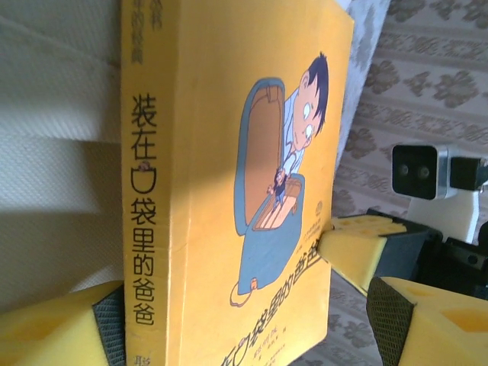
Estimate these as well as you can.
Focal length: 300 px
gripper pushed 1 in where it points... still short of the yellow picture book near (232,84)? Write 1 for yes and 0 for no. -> 0
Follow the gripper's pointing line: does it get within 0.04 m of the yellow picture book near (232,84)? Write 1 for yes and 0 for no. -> 0
